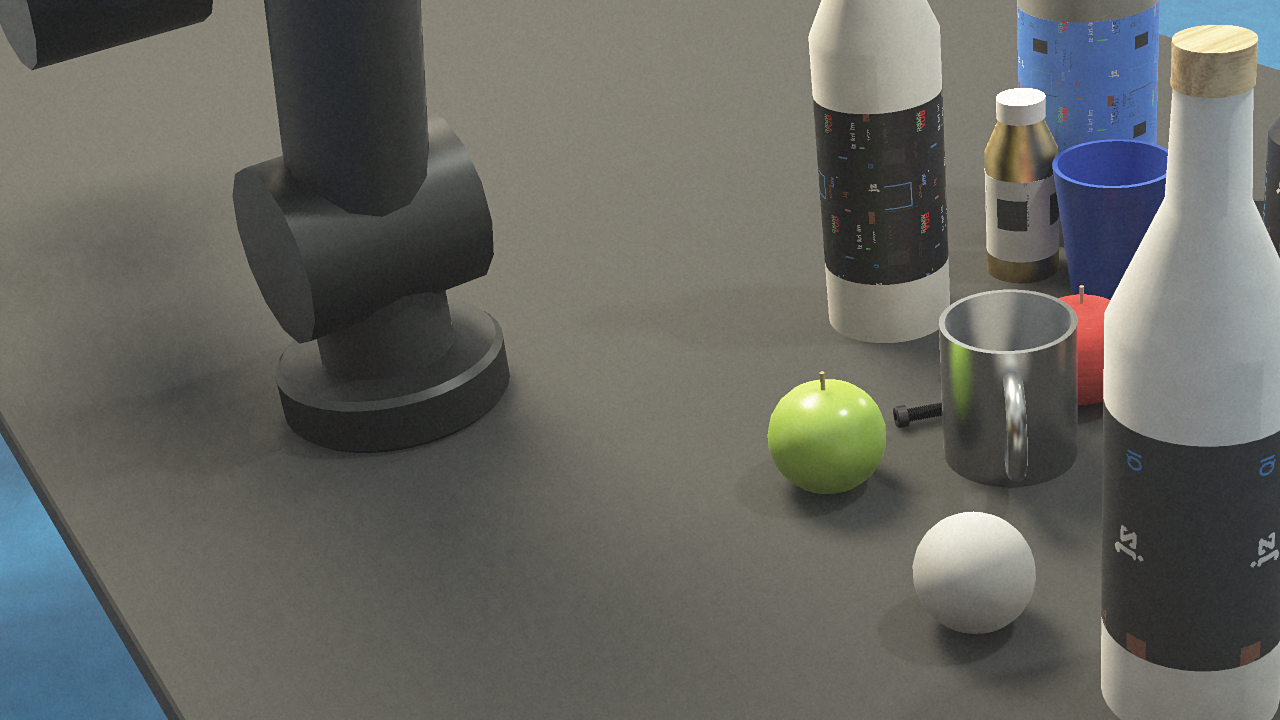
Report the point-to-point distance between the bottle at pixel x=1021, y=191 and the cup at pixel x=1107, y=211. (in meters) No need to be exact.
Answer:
0.06 m.
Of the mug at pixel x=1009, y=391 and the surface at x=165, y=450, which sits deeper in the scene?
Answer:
The surface at x=165, y=450.
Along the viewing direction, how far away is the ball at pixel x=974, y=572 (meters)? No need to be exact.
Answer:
0.82 m.
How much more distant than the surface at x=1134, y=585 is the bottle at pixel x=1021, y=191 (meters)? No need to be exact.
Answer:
0.38 m.
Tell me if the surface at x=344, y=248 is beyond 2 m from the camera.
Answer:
No.
